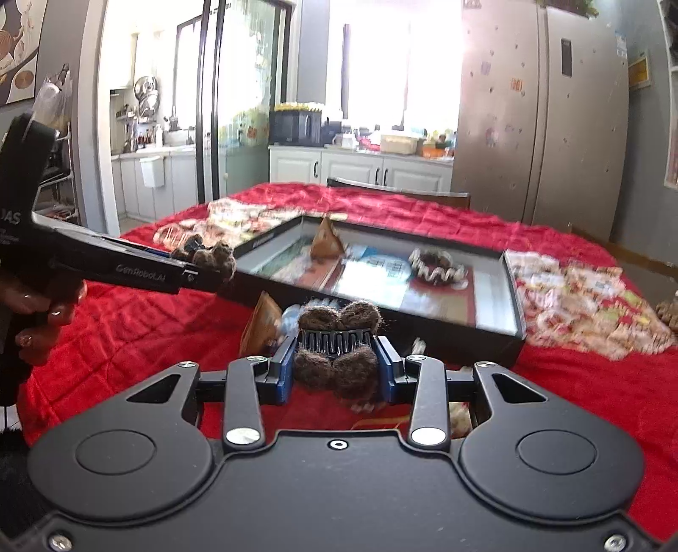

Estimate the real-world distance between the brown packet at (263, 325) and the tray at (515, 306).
approximately 0.239 meters
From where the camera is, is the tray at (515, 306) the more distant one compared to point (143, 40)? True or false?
false
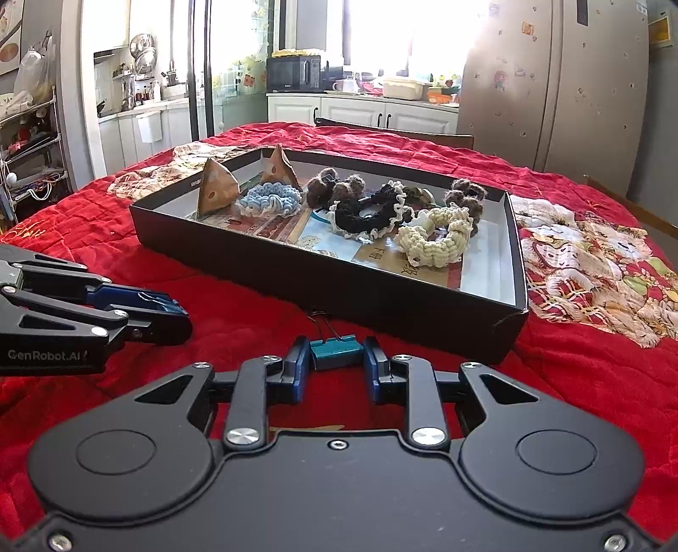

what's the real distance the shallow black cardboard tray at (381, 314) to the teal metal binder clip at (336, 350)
approximately 0.043 meters
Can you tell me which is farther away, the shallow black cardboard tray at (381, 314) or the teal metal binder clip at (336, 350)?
the shallow black cardboard tray
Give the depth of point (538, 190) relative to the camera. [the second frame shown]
approximately 0.435 meters
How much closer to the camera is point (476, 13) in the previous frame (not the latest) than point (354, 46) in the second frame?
0.941 meters
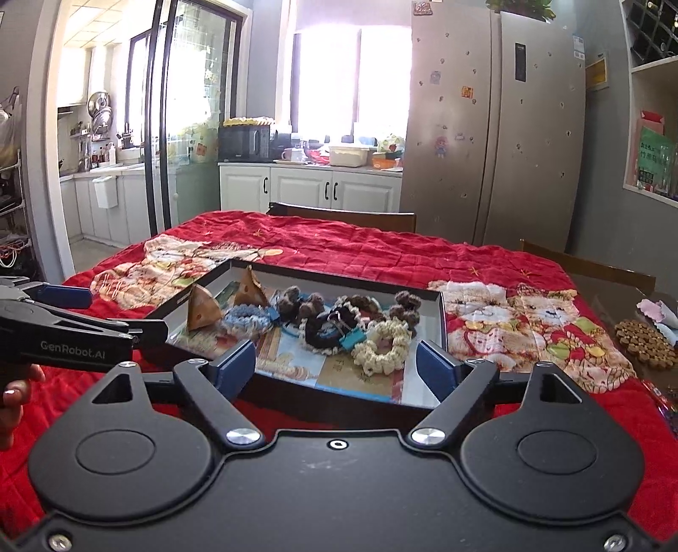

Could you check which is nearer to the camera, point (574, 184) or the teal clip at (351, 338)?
the teal clip at (351, 338)
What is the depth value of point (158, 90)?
approximately 1.528 meters
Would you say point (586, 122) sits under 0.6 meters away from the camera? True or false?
false
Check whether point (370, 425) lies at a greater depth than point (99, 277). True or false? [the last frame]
false
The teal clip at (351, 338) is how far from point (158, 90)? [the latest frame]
approximately 2.041 meters
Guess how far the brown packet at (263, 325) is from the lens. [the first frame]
approximately 0.247 meters
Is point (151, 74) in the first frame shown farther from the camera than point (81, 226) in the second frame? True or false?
true
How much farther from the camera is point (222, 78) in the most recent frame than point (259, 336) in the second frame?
1.916 meters
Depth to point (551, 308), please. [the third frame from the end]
approximately 0.326 meters
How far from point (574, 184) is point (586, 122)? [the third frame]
approximately 0.365 meters
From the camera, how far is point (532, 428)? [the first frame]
approximately 0.051 meters
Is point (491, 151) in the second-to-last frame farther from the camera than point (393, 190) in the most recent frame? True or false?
false
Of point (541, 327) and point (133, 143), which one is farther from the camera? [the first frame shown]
point (133, 143)
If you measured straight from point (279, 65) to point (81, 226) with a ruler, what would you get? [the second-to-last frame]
approximately 2.115 meters
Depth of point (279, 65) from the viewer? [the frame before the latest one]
approximately 1.898 meters
